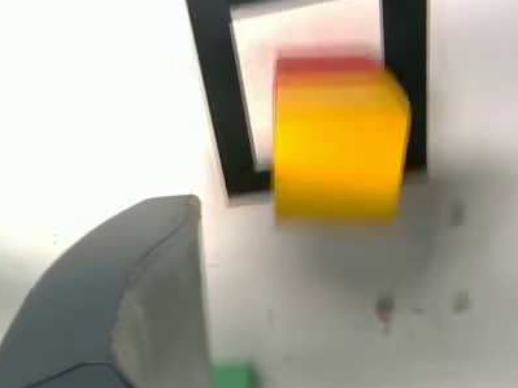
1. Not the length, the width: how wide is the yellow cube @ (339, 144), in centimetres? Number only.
4.3
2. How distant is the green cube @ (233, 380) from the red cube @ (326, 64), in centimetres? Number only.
19.5
